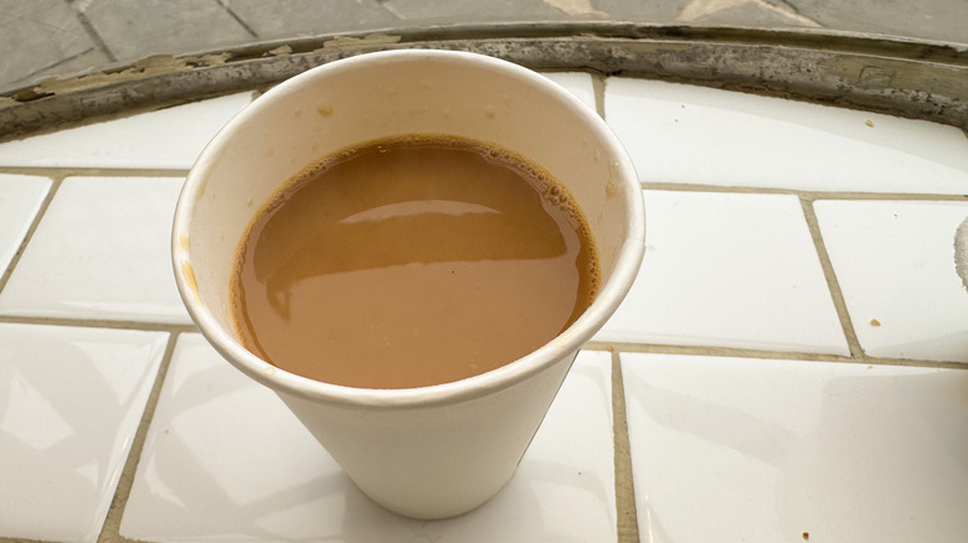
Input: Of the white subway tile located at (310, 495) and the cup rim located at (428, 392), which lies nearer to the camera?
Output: The cup rim
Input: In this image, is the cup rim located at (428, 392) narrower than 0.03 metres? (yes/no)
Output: No
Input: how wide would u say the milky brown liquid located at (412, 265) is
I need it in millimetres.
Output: 56 millimetres
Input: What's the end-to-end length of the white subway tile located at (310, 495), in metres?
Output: 0.128 metres
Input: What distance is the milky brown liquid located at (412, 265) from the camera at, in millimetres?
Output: 217 millimetres
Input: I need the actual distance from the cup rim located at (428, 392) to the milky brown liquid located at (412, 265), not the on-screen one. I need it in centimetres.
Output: 5.6 centimetres
